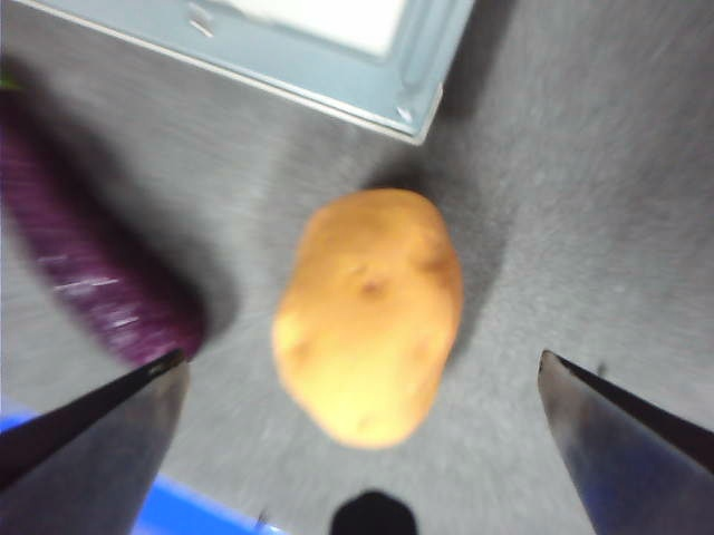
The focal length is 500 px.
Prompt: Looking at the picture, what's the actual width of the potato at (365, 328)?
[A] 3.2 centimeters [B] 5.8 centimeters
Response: [B] 5.8 centimeters

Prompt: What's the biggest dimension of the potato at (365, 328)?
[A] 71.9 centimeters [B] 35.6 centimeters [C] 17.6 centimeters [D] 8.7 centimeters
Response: [D] 8.7 centimeters

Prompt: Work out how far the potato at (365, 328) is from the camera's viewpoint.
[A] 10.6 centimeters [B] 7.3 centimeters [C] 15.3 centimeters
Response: [C] 15.3 centimeters

